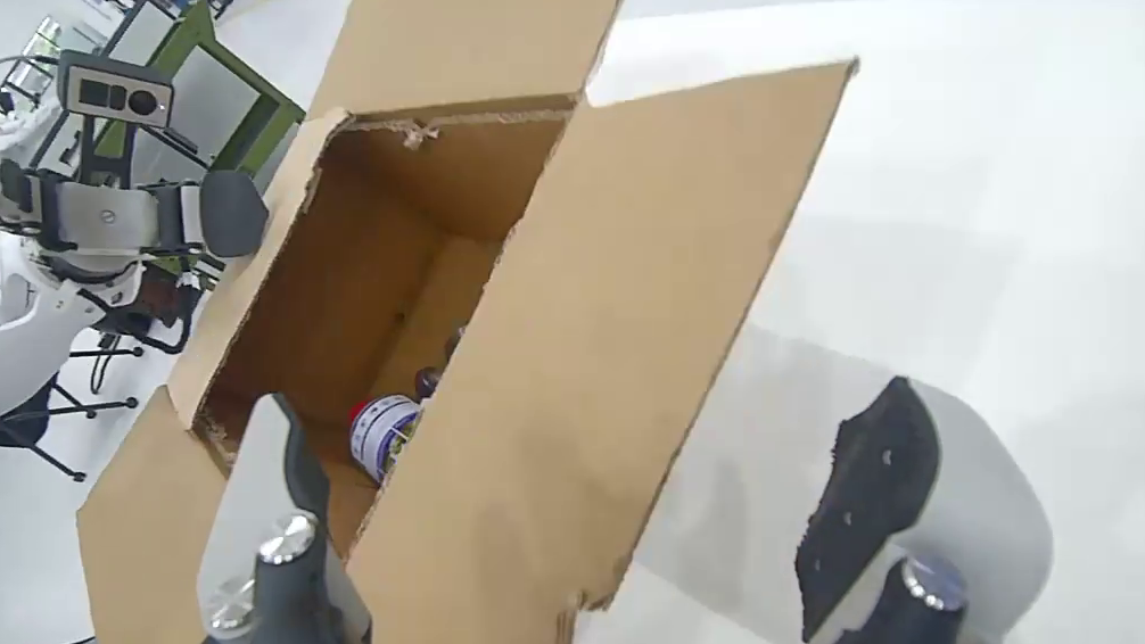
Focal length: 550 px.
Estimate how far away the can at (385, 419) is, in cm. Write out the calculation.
Real size ~ 5.8 cm
Edges: (357, 463), (401, 395)
Apparent size = sqrt((401 - 357)**2 + (463 - 395)**2) = 81 px
Distance = focal length * real size / apparent size = 550 * 5.8 / 81 = 39.4 cm
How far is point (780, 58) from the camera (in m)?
0.37
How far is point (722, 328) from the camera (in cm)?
12.2
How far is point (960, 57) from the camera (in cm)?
29.4
